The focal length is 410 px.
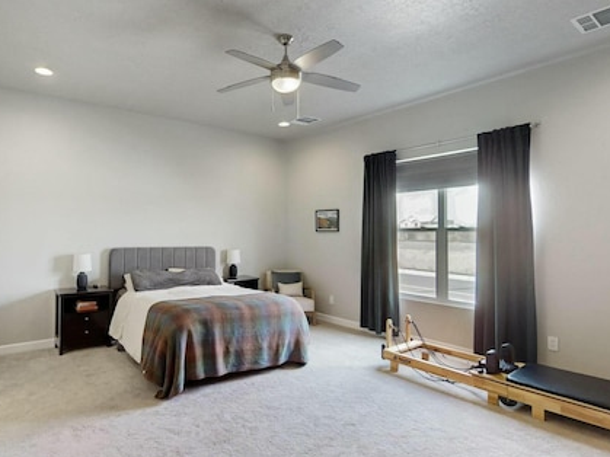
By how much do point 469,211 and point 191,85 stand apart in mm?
3436

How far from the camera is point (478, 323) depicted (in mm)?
4393

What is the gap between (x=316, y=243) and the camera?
6.49 metres

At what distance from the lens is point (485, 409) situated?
3.28 metres

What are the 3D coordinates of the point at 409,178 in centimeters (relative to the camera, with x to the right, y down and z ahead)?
(131, -64, 525)

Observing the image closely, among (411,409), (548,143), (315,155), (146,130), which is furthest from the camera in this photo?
(315,155)

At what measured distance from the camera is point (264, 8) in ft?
9.43

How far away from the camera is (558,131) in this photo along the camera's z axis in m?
3.95

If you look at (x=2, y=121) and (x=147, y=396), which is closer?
(x=147, y=396)

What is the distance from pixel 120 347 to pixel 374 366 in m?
2.93

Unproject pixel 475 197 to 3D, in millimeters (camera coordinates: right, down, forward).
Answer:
(1905, -353, 4718)

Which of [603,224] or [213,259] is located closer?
[603,224]

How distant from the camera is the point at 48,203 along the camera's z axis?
4660mm

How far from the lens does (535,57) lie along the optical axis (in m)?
3.86

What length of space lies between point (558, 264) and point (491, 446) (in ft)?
6.52

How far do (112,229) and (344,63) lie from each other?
11.5 feet

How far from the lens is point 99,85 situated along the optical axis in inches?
171

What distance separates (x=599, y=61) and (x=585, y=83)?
189 mm

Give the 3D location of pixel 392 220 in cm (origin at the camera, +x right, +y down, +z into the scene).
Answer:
(112, -10, 537)

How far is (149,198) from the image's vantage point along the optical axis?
215 inches

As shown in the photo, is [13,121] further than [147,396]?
Yes

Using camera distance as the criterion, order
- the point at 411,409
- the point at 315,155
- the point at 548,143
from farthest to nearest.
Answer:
1. the point at 315,155
2. the point at 548,143
3. the point at 411,409

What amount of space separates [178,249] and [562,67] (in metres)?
4.88
